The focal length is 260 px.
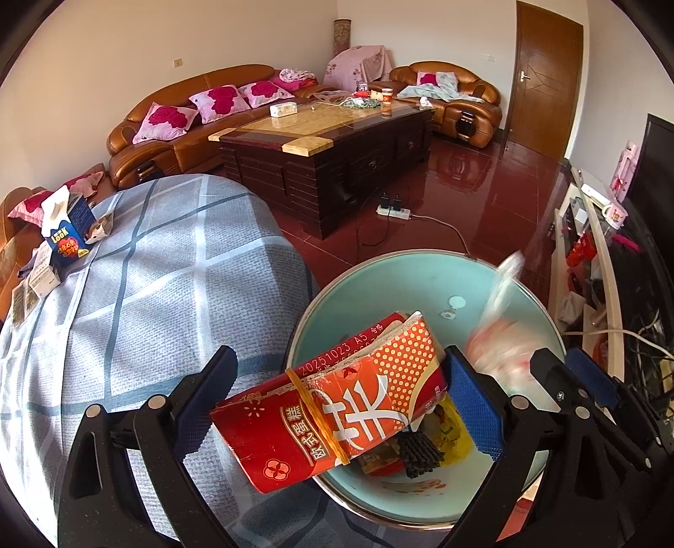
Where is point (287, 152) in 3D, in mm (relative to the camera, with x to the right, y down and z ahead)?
(-189, -466, 882)

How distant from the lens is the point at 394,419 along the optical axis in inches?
3.40

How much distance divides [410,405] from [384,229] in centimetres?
115.6

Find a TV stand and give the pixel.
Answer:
[590, 253]

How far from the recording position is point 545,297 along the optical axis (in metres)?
0.89

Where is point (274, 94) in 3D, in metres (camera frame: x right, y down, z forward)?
(-0.594, -1.732, 1.969)

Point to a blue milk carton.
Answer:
(65, 230)

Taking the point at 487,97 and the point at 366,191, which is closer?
the point at 366,191

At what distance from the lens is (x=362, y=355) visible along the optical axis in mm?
92

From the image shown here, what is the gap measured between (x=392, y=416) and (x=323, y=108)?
5.328ft

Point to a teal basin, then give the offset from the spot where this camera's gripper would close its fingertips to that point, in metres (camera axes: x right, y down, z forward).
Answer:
[405, 270], offset (0.061, -0.041, 0.098)

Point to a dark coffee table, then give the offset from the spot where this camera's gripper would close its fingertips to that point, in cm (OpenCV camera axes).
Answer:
(329,143), offset (-3.1, -53.0, 75.0)

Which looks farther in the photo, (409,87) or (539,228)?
(409,87)

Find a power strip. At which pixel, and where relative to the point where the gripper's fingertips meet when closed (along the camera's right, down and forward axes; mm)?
[392, 213], offset (273, -349, 1112)

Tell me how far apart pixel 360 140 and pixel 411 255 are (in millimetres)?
1002

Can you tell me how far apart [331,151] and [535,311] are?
3.066ft

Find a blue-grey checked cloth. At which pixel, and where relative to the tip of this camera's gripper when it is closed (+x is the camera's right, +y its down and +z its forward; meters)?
(148, 295), offset (-0.170, -0.018, 0.057)

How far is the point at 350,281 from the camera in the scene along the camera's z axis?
0.21 metres

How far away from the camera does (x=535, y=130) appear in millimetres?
2193

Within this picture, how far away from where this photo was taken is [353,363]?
0.09 metres

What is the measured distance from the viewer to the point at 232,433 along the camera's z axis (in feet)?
0.24

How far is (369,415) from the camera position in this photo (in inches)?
3.35

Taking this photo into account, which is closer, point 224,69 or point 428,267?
point 428,267
